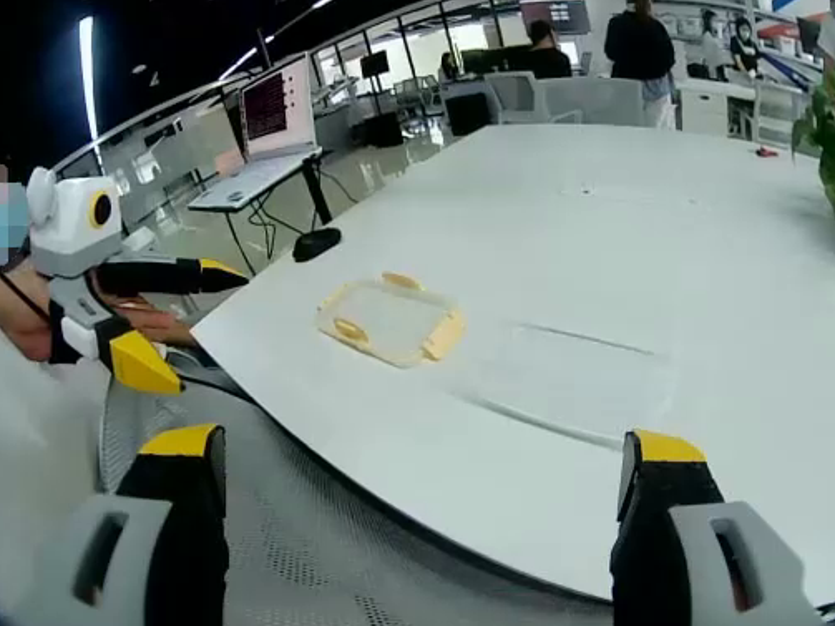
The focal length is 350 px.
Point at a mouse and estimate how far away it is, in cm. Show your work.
Pixel: (317, 241)
Edges: (294, 255), (336, 229)
Apparent size = sqrt((336 - 294)^2 + (255 - 229)^2) = 49 px
True size: about 9.5 cm
Distance from the camera = focal length * true size / apparent size = 350 * 9.5 / 49 = 67.9 cm
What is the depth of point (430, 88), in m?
4.819
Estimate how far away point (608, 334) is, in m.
0.315
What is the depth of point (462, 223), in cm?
60.0
